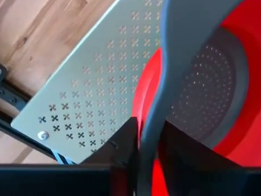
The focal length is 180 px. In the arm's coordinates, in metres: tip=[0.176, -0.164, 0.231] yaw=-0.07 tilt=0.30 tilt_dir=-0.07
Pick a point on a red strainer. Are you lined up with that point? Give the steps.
Red strainer: at (240, 88)
Going straight down, the gripper lands at: (115, 88)
Gap right in the picture ≈ 0.113 m
Gap up in the picture ≈ 0.003 m
Picture right, in the arm's axes = (cos(yaw), sin(yaw)) = (cos(-0.07), sin(-0.07)) = (0.998, -0.070)
Picture up, in the arm's axes = (-sin(yaw), cos(yaw)) = (0.070, 0.998)
Move = gap right × picture right + gap up × picture up = 0.113 × (0.998, -0.070) + 0.003 × (0.070, 0.998) = (0.113, -0.005) m
New position = tip + move = (0.176, -0.164) + (0.113, -0.005) = (0.289, -0.169) m
Distance to move = √(0.113² + (-0.005)²) = 0.113 m
Lined up (within 0.02 m)? 0.113 ≥ 0.02, so no
